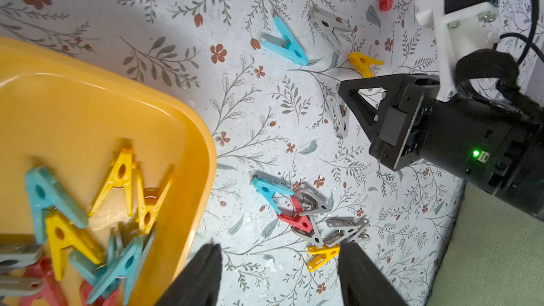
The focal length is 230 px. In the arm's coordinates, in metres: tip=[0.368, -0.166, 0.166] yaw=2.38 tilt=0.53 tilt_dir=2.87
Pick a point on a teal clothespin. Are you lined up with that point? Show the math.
Teal clothespin: at (124, 269)
Spot straight below the gripper: (211, 142)
Error right in the image: about -0.082 m
Error up in the image: about -0.085 m
Image right, in the arm's axes = (cos(yaw), sin(yaw)) = (cos(2.38), sin(2.38)) = (-0.724, 0.690)
Image up, in the arm's axes = (-sin(yaw), cos(yaw)) = (-0.690, -0.724)
Move = error right * image right + error up * image up = -0.082 * (-0.724, 0.690) + (-0.085) * (-0.690, -0.724) = (0.118, 0.005) m
Goal = tip + move = (0.368, -0.166) + (0.118, 0.005) = (0.486, -0.161) m
Length of the move = sqrt(0.118^2 + 0.005^2) = 0.118 m
Lined up (within 0.02 m)? 0.118 >= 0.02, so no
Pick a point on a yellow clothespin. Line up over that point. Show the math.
Yellow clothespin: at (359, 60)
Spot straight below the gripper: (211, 142)
Error right in the image: about 0.186 m
Error up in the image: about 0.077 m
Image right, in the arm's axes = (cos(yaw), sin(yaw)) = (cos(2.38), sin(2.38)) = (-0.724, 0.690)
Image up, in the arm's axes = (-sin(yaw), cos(yaw)) = (-0.690, -0.724)
Move = error right * image right + error up * image up = 0.186 * (-0.724, 0.690) + 0.077 * (-0.690, -0.724) = (-0.188, 0.073) m
Goal = tip + move = (0.368, -0.166) + (-0.188, 0.073) = (0.180, -0.093) m
Length of the move = sqrt((-0.188)^2 + 0.073^2) = 0.202 m
Lined up to begin with (within 0.02 m)? 0.202 >= 0.02, so no
